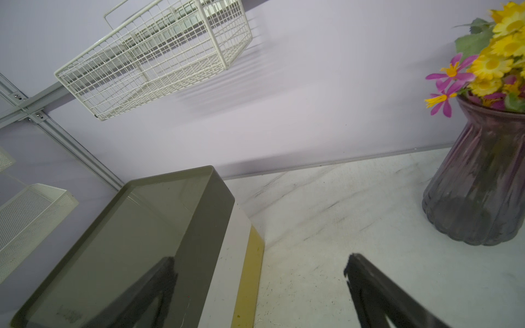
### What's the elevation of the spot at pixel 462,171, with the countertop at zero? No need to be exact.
113 millimetres

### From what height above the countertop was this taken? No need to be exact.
359 millimetres

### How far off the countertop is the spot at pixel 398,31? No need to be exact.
235 millimetres

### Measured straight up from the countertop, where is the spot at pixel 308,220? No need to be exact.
0 millimetres

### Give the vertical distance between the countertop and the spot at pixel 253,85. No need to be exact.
229 millimetres

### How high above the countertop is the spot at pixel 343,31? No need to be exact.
264 millimetres

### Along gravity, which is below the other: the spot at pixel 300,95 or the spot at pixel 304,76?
the spot at pixel 300,95

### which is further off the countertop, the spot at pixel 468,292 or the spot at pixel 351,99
the spot at pixel 351,99

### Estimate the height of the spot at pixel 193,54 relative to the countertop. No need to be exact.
326 millimetres

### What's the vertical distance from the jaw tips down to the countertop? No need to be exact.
265 millimetres

